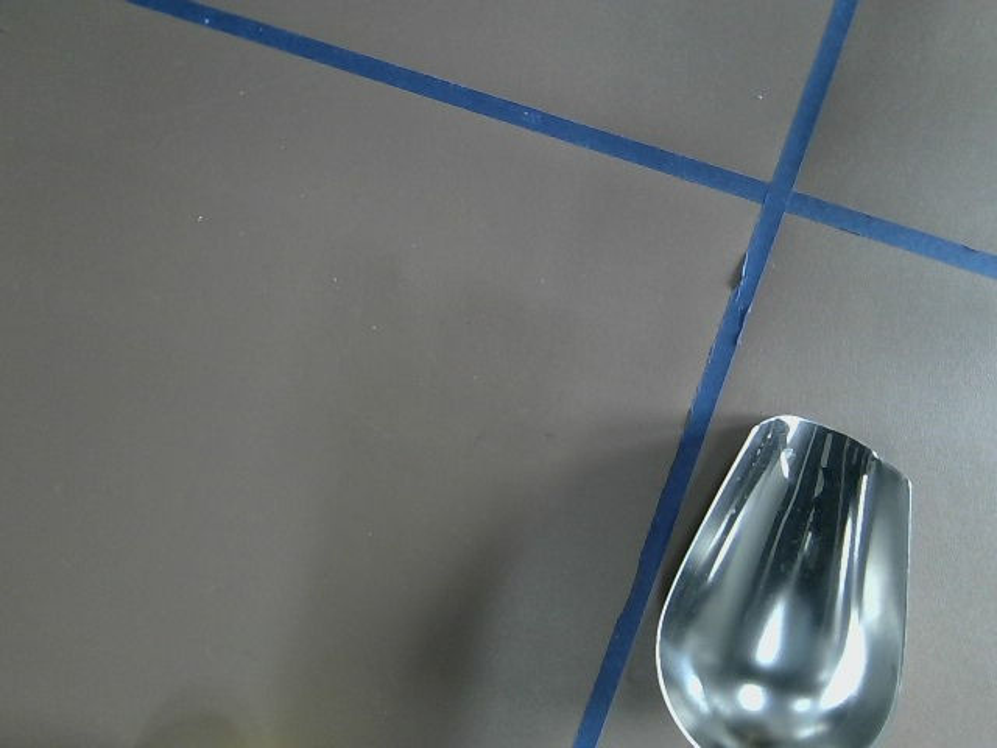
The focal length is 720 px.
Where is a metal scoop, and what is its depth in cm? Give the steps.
Position in the image: (787, 600)
Edge pixels: (675, 578), (906, 590)
Size in the image = √((906 − 675)² + (590 − 578)²) = 231 px
True size ≈ 9.9 cm
Depth = focal length × true size / size in the image = 720 × 9.9 / 231 = 30.9 cm
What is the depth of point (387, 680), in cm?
34.0
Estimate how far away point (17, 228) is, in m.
0.358
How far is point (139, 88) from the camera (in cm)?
35.5
